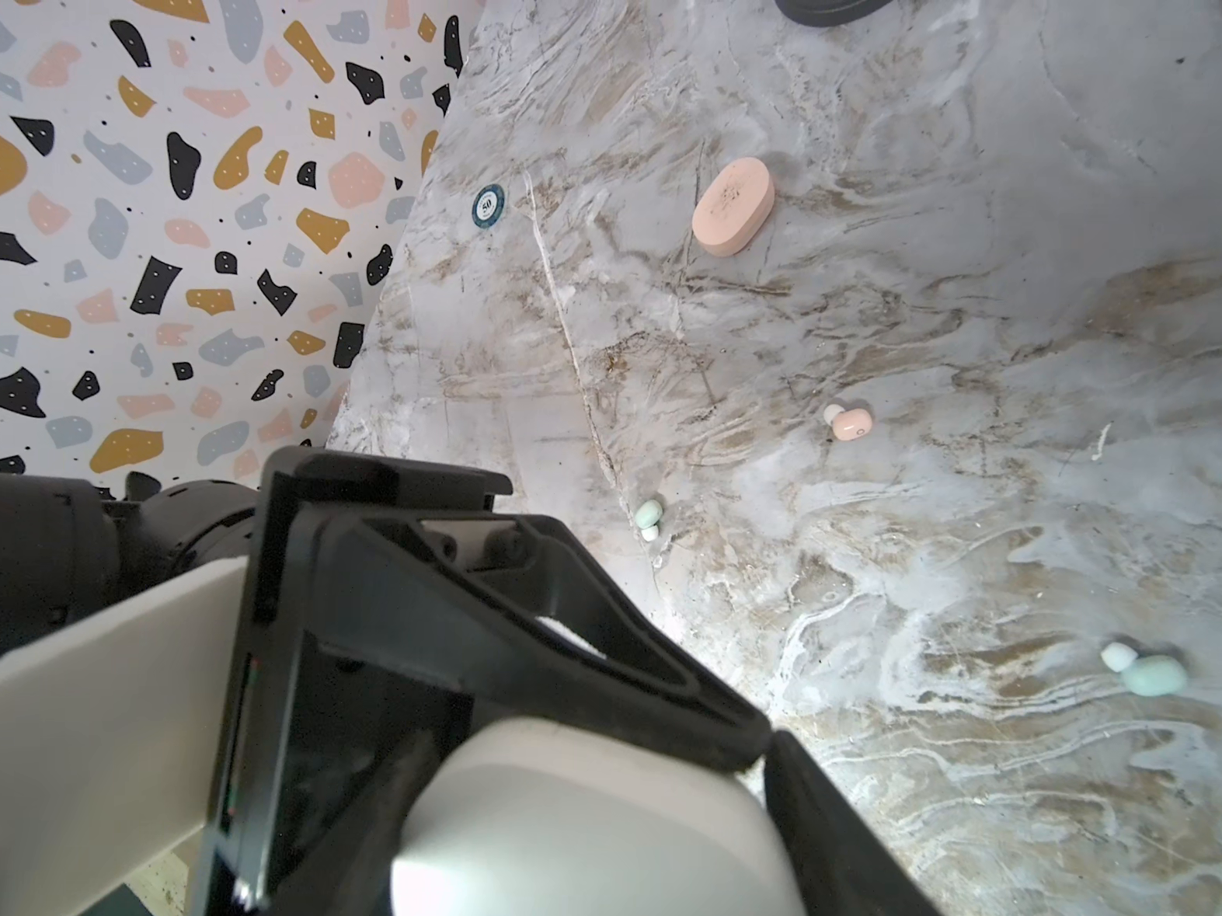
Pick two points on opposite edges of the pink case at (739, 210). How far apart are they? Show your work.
Actual size ≈ 4.5 cm
Edge pixels: (709, 186), (761, 228)
Size in pixels = √((761 - 709)² + (228 - 186)²) = 67 px
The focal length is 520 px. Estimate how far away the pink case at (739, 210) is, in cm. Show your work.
Depth = focal length × actual size / size in pixels = 520 × 4.5 / 67 = 34.9 cm
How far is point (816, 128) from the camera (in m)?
0.352
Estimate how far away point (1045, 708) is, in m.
0.258
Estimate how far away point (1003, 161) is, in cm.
29.4
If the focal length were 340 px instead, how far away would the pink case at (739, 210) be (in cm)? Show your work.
Depth = focal length × actual size / size in pixels = 340 × 4.5 / 67 = 22.8 cm
